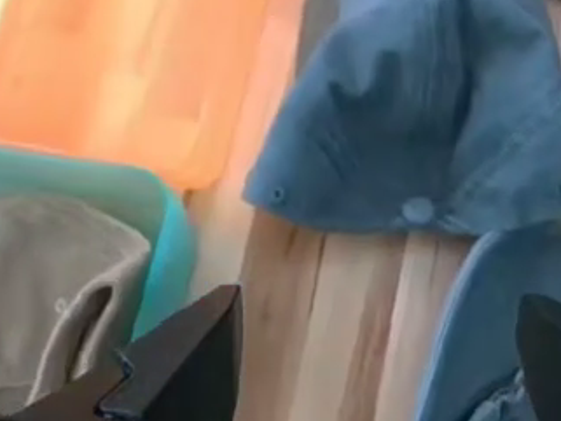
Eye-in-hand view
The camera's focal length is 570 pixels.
Now find how far the surface at [498, 159] is from the surface at [25, 217].
A) 36.3 cm
B) 25.6 cm
C) 18.1 cm
D) 12.8 cm
Answer: B)
What distance separates the surface at [304, 248] from the surface at [229, 116]?
A) 37.7 cm
B) 4.7 cm
C) 18.9 cm
D) 9.5 cm
Answer: D)
Tell me if the surface at [290, 51] is beyond 80 cm from the camera.
A) Yes
B) No
Answer: B)
Say the depth of the surface at [498, 159].
A) 26.7 cm
B) 15.2 cm
Answer: A)
The surface at [25, 217] vs the surface at [303, 140], which is nearer the lens?
A) the surface at [25, 217]
B) the surface at [303, 140]
Answer: B)
The surface at [236, 222] and the surface at [290, 51]: distance?
A) 6.6 cm
B) 19.1 cm
C) 11.2 cm
D) 3.9 cm
Answer: C)
Depth estimate for the surface at [304, 248], please.
A) 22.6 cm
B) 32.3 cm
Answer: B)
Estimate the camera's range to the surface at [236, 222].
A) 20.2 cm
B) 55.3 cm
C) 33.4 cm
Answer: C)
